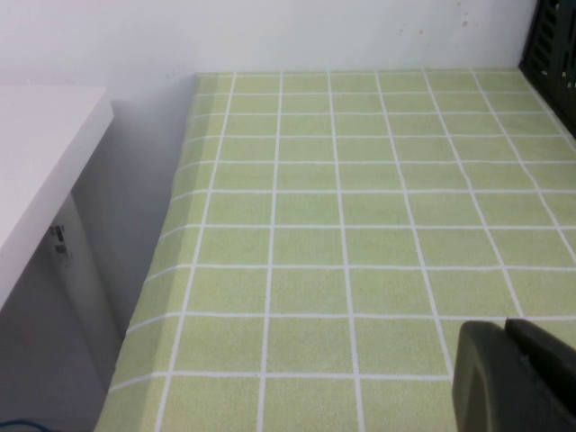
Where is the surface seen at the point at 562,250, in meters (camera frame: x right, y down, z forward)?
(0.177, 0.019, 0.359)

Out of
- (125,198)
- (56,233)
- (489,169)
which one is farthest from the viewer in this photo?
(125,198)

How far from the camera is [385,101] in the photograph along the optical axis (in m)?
0.54

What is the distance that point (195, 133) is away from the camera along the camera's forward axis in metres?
0.50

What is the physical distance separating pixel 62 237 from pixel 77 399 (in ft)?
1.24

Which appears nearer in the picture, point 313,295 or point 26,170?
point 313,295

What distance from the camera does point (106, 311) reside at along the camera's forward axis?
28.56 inches

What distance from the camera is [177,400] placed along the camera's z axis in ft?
0.88

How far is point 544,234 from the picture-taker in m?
0.37

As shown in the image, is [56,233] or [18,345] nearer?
[56,233]

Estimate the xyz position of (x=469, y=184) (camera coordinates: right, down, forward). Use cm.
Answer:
(13.7, -2.9, 42.1)

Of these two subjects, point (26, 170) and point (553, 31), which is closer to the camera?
point (26, 170)

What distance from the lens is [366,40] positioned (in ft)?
1.89

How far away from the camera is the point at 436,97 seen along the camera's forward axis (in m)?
0.54

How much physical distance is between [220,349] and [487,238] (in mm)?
194

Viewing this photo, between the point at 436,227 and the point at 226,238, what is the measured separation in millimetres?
145

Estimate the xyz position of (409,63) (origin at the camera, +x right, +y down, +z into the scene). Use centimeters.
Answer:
(12.9, -17.1, 59.2)

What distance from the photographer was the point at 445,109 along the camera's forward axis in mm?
520

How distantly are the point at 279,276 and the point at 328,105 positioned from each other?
0.24 meters

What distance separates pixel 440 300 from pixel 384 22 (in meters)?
0.35

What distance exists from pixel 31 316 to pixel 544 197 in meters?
0.65

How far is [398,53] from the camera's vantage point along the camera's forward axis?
1.919ft

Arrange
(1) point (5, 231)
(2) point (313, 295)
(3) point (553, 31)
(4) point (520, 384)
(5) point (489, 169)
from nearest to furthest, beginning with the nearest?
(4) point (520, 384) < (2) point (313, 295) < (1) point (5, 231) < (5) point (489, 169) < (3) point (553, 31)
